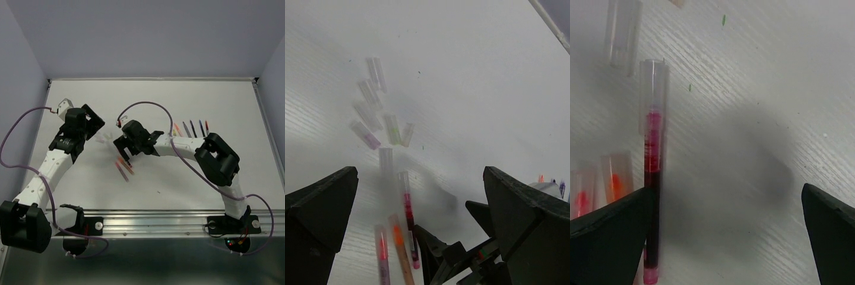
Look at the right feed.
quick check: the red pen @ (x=652, y=153) left or right of the tool tip
Tell me briefly. -> The red pen @ (x=652, y=153) lies to the gripper's left.
